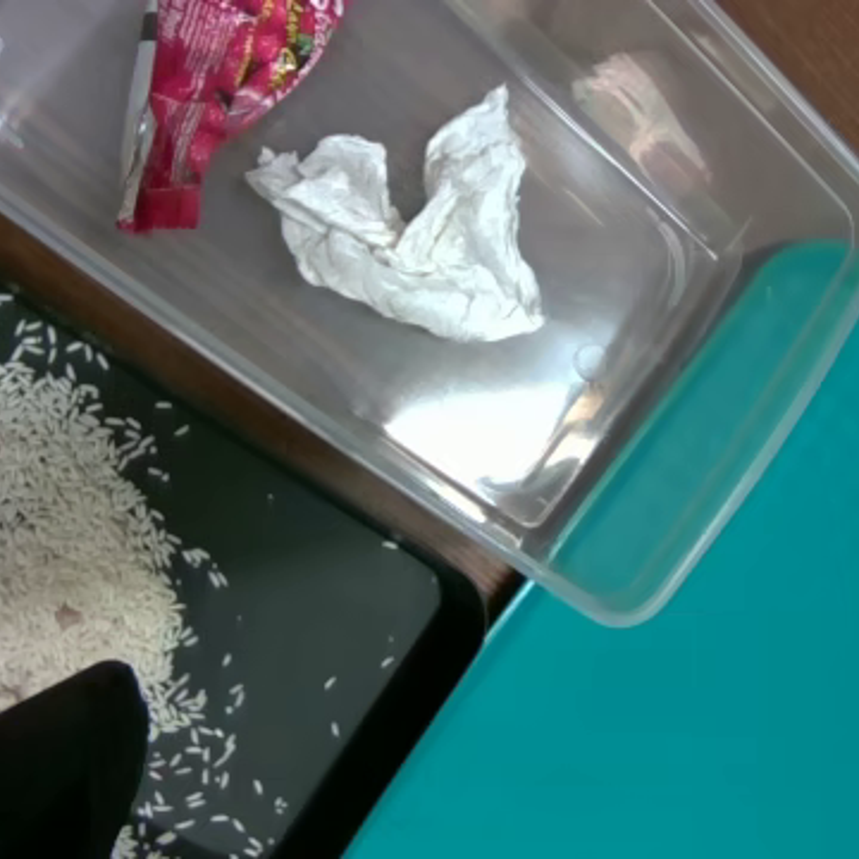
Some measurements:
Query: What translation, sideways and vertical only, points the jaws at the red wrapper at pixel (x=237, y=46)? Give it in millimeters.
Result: 101 to the left / 75 up
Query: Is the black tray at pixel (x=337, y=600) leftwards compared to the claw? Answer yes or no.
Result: yes
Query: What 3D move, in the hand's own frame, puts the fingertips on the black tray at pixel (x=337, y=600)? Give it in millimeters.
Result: 77 to the left / 136 down / 193 forward
